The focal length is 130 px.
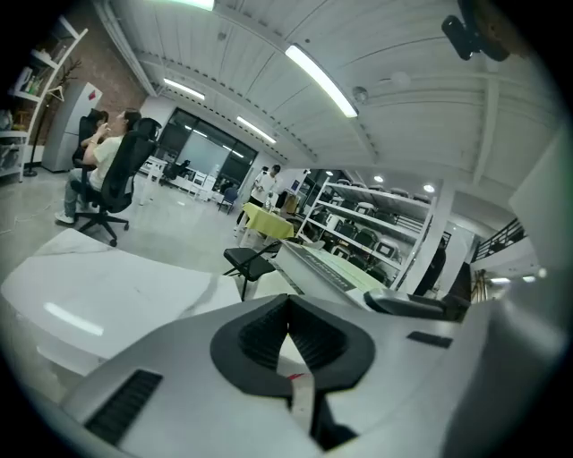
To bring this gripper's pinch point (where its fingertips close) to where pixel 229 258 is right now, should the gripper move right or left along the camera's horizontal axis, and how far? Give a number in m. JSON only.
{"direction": "left", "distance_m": 0.478}

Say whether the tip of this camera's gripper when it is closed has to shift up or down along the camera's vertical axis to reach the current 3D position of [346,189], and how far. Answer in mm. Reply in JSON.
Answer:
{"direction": "up", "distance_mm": 819}

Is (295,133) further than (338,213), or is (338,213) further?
(295,133)

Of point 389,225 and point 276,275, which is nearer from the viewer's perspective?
point 276,275

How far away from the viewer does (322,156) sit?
3773 millimetres

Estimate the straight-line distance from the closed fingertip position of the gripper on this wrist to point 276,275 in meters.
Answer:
1.057

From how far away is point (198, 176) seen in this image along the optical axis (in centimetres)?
360.9

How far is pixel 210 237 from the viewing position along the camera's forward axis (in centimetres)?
219.4

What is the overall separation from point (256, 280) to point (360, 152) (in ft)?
10.966

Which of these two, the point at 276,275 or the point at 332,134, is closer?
the point at 276,275

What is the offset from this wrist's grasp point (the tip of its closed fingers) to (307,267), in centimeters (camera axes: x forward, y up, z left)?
(5.2, 0.6, -1.8)

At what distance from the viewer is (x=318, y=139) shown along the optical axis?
3.001m

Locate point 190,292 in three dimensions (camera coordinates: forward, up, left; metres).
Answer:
(0.511, -0.288, 0.438)

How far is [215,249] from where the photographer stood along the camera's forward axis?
1940 millimetres

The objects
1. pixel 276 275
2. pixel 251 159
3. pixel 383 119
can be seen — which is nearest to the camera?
pixel 276 275

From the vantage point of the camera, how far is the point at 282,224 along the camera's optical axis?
8.333 ft

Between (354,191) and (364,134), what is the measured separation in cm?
112.0

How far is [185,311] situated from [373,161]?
3463 mm

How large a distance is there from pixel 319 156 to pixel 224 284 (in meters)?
4.348

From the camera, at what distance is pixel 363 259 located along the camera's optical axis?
71.68 inches

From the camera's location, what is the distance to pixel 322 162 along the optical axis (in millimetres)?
3735

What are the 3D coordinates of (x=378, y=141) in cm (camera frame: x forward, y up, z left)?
(201.4, 167.0, -175.4)

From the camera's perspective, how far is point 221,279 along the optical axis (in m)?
0.712

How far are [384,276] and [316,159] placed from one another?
3.762 metres

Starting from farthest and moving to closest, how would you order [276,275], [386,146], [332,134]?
[332,134]
[386,146]
[276,275]

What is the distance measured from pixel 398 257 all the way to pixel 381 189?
1.147 metres

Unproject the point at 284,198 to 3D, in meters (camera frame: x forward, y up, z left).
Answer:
(5.785, 1.358, 0.076)
